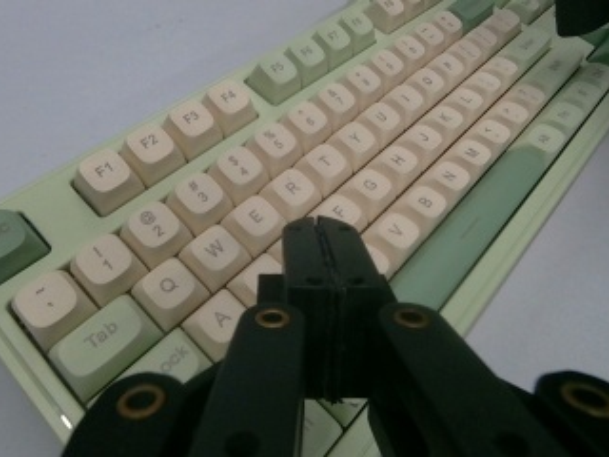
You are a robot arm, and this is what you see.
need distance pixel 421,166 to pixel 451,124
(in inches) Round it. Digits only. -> 1
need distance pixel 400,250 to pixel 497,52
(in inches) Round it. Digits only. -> 6
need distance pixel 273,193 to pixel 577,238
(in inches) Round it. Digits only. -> 6
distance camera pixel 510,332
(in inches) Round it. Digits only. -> 7
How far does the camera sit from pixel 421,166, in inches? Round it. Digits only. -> 7
